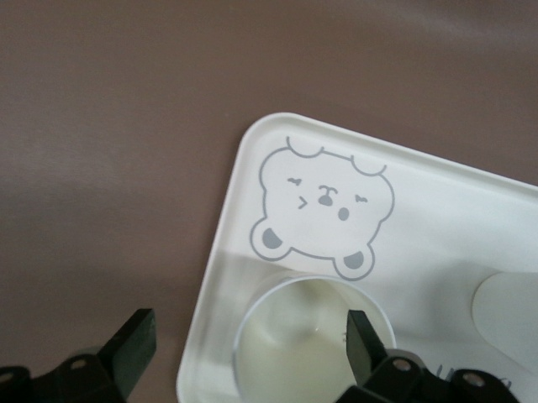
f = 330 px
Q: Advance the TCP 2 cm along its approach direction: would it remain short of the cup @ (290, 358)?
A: yes
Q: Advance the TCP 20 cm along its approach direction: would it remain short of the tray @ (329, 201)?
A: no
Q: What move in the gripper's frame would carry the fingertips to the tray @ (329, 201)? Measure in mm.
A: right by 53, up by 59, forward by 79
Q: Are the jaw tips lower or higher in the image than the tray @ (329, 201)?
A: lower
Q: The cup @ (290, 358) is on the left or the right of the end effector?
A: right
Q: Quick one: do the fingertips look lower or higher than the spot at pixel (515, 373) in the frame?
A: higher
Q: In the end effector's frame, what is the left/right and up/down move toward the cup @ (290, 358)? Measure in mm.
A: right by 23, down by 43
